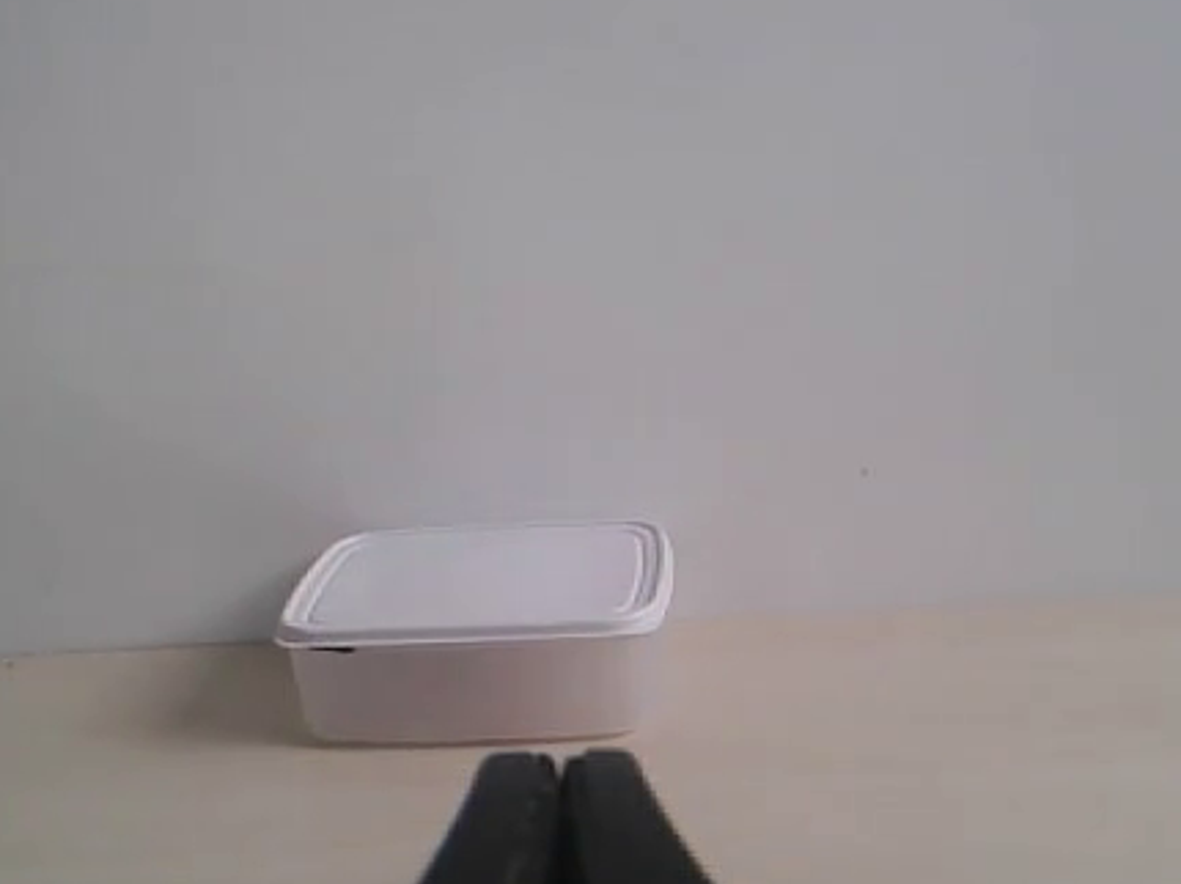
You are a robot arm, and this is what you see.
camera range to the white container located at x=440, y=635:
59.2 cm
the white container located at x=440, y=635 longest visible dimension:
16.9 cm
